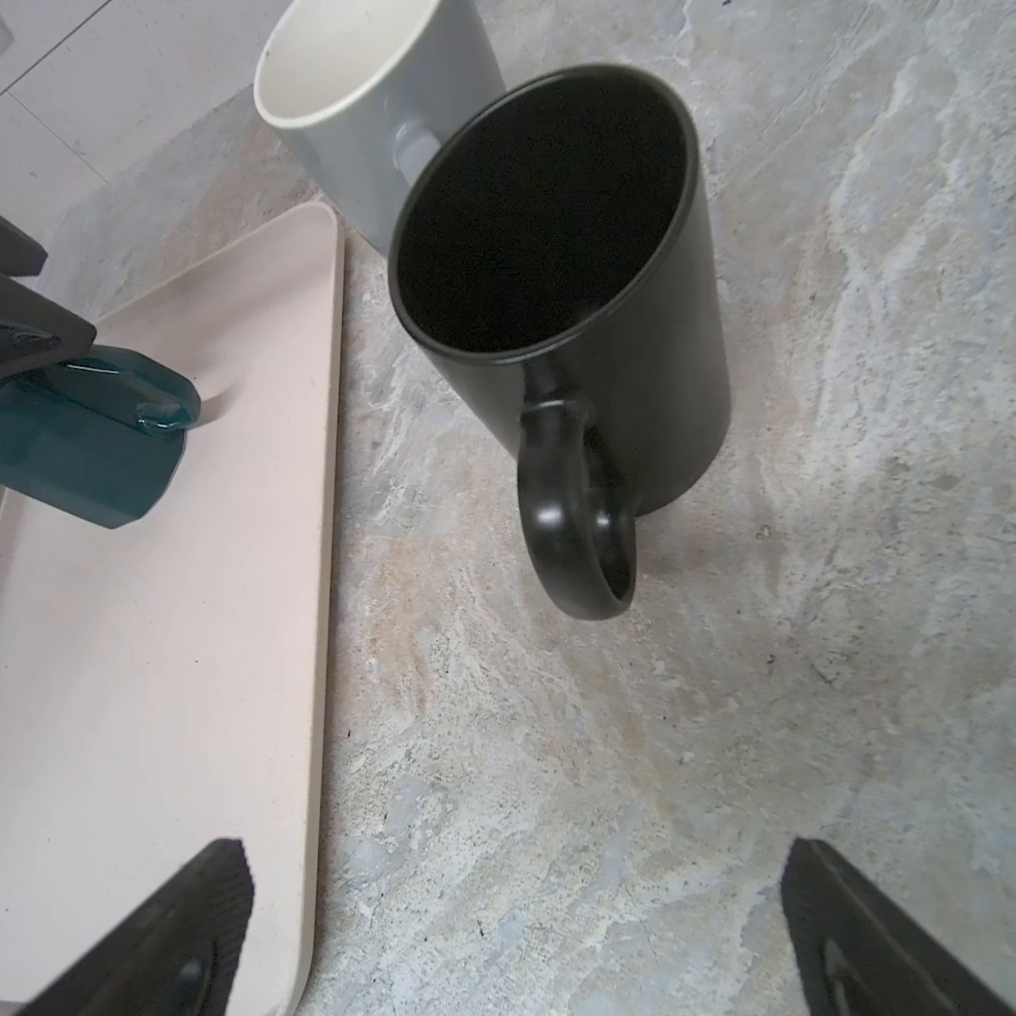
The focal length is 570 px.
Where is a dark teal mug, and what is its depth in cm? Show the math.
Position in the image: (75, 432)
Opposite edges: (11, 489), (67, 361)
Apparent size = sqrt((67 - 11)^2 + (489 - 361)^2) = 140 px
Actual size: about 6.8 cm
Depth = focal length * actual size / apparent size = 570 * 6.8 / 140 = 27.7 cm
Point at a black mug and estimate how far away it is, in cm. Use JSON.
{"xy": [628, 350], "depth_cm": 13.3}
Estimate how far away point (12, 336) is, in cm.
25.1
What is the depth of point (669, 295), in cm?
12.8
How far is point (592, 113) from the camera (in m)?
0.15
